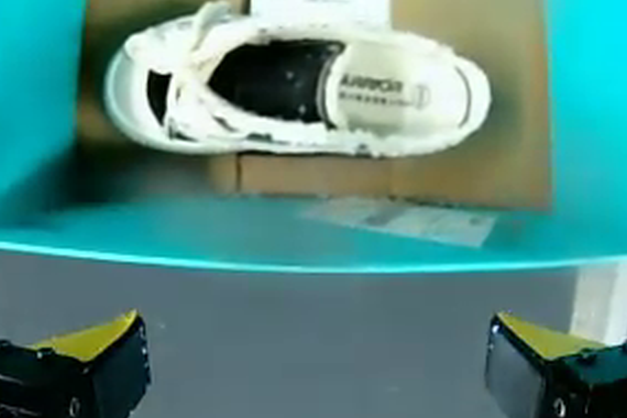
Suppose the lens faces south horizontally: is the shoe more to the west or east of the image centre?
east
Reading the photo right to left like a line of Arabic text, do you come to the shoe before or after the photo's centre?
after
